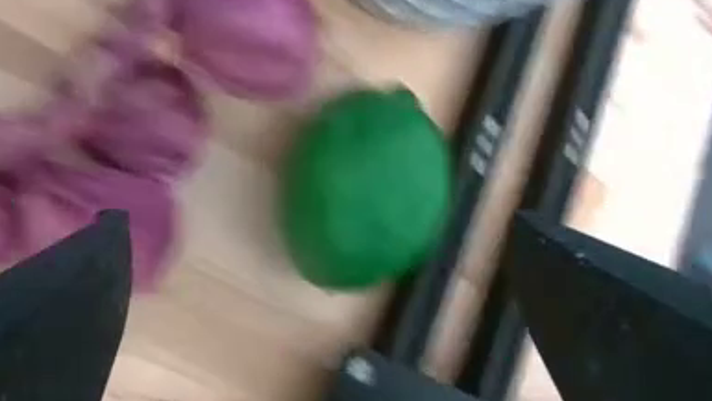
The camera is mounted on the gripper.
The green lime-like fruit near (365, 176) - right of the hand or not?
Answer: yes
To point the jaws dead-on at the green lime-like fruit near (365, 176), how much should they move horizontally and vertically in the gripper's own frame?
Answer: right: 22 millimetres; down: 37 millimetres
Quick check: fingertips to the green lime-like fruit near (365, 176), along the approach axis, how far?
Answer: around 104 millimetres
